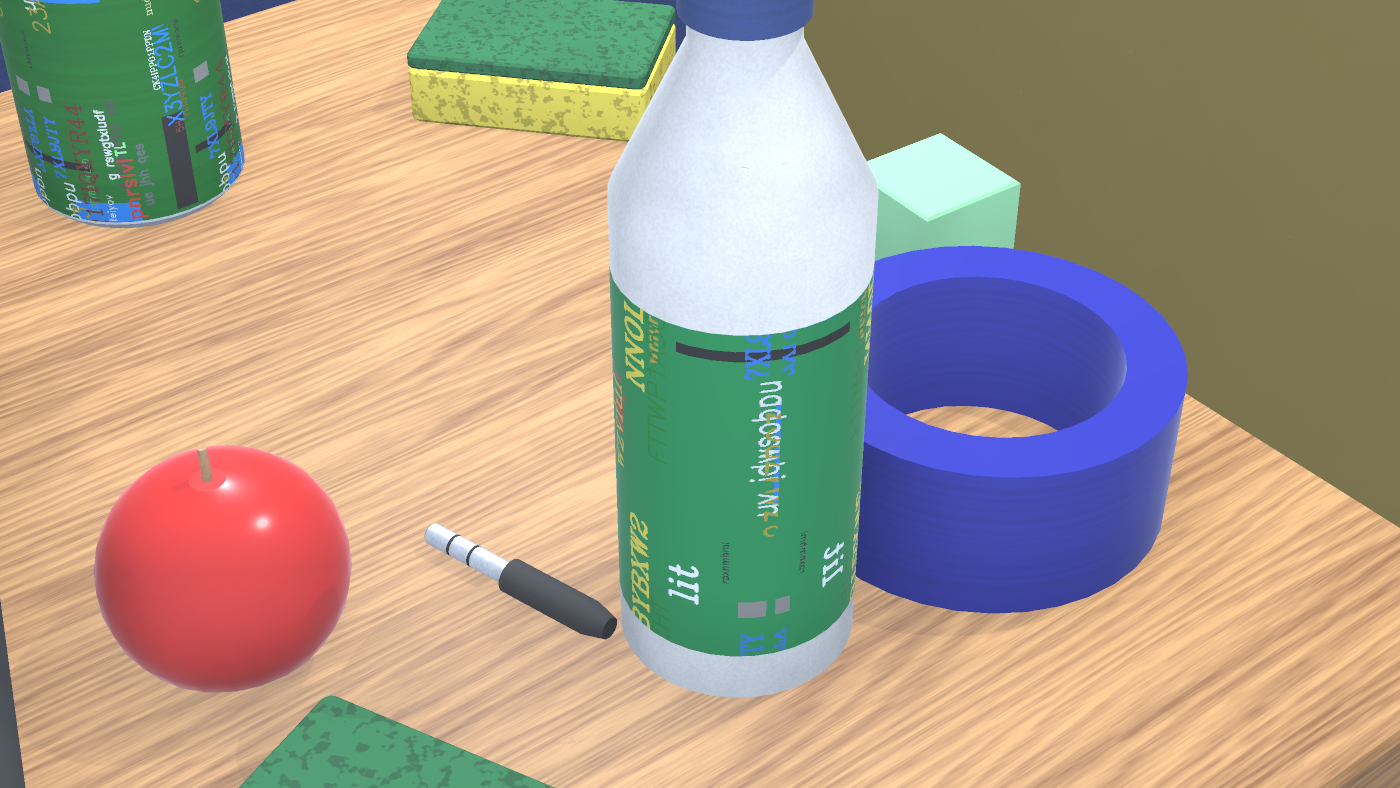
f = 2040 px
Is the bottle @ (740, 357) further away from the camera than the point at (569, 244)?
Options: Yes | No
Answer: No
Tell me how far into the scene the point at (1355, 462) sits, measured from the camera.
Options: 854 millimeters | 396 millimeters
Answer: 854 millimeters
the depth at the plug @ (528, 585)?
Options: 65 millimeters | 133 millimeters | 271 millimeters | 551 millimeters
Answer: 551 millimeters
how far is it the plug @ (528, 585) to the point at (741, 248)
Options: 204 millimeters | 288 millimeters | 144 millimeters
Answer: 144 millimeters
Distance of the point at (839, 123) from the lens?
Options: 301 millimeters | 130 millimeters | 198 millimeters | 457 millimeters
Answer: 457 millimeters
